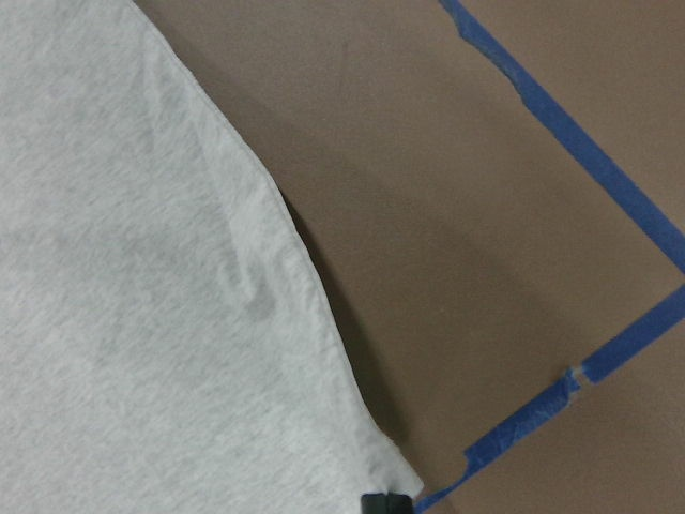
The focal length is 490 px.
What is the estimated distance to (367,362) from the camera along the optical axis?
21.9cm

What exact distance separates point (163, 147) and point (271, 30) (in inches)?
3.02

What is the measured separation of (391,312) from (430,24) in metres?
0.129

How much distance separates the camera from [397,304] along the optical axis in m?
0.218

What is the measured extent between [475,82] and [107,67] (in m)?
0.181

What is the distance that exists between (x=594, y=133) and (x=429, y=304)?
99mm

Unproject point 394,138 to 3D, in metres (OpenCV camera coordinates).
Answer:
(0.023, -0.052, 0.221)

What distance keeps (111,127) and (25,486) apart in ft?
0.614

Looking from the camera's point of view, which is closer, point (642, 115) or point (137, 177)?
point (642, 115)

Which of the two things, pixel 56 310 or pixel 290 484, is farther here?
pixel 56 310

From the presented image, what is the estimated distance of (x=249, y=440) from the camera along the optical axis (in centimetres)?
22.7

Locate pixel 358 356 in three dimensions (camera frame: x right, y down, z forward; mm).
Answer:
(6, 45, 220)

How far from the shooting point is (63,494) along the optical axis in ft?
0.805

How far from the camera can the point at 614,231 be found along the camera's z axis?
201 mm

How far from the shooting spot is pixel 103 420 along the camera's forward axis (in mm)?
243

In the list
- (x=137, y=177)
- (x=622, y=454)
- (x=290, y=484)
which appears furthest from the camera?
(x=137, y=177)

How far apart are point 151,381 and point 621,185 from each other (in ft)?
0.746

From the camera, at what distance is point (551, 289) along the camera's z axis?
205mm

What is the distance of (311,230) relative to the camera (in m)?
0.226

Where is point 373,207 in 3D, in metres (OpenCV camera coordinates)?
(0.013, -0.022, 0.222)

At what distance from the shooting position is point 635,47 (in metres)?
0.203

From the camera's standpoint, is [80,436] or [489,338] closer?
[489,338]

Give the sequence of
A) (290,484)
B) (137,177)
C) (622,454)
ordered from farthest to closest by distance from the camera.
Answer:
(137,177) → (290,484) → (622,454)
